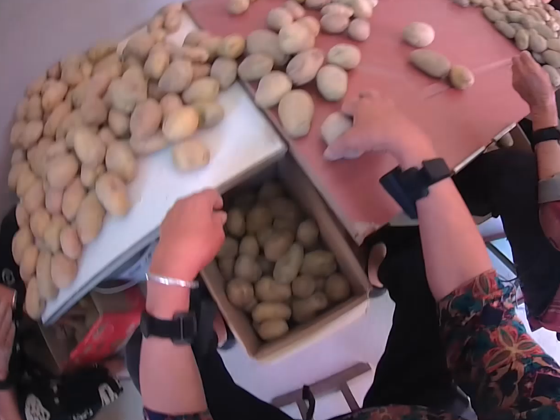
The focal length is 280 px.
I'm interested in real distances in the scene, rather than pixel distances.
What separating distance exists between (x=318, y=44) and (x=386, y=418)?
0.62m

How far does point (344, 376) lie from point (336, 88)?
704mm

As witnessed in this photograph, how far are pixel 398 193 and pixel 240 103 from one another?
30.9cm

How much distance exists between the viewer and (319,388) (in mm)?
654

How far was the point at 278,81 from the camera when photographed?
421 millimetres

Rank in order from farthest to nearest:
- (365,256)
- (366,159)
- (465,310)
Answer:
(365,256) > (366,159) > (465,310)

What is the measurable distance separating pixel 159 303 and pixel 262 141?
0.29 metres

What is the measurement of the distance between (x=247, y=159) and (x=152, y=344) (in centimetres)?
29.6

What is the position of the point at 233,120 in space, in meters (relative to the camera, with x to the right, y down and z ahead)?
(-0.082, -0.151, 0.455)

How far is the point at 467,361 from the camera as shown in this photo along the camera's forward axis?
19.9 centimetres

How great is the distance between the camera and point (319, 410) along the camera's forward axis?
0.57 m

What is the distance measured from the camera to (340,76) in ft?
1.38

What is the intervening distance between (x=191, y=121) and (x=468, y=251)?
41.3 cm

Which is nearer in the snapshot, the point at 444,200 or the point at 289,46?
the point at 444,200

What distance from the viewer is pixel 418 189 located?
10.98 inches

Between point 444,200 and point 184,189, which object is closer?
point 444,200

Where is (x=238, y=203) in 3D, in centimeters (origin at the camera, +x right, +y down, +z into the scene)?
(-11.0, -1.8, 73.5)

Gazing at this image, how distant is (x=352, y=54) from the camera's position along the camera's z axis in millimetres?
443

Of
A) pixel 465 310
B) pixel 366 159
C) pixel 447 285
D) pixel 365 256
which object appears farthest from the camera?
pixel 365 256

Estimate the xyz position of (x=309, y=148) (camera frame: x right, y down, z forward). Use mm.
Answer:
(46, -98, 439)

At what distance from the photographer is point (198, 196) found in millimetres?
322

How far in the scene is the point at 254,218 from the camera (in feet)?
2.31
